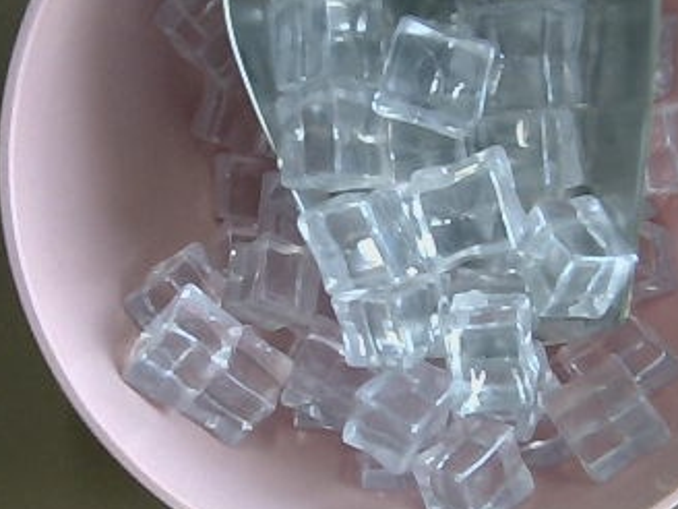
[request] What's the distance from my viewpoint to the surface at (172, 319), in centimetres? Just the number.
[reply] 25.1
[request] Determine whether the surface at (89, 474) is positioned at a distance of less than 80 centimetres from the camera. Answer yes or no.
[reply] Yes.
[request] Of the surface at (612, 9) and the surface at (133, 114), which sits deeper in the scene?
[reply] surface at (133, 114)
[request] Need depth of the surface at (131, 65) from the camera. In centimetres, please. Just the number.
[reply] 27.2
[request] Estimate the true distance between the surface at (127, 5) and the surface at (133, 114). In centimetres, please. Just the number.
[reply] 3.3
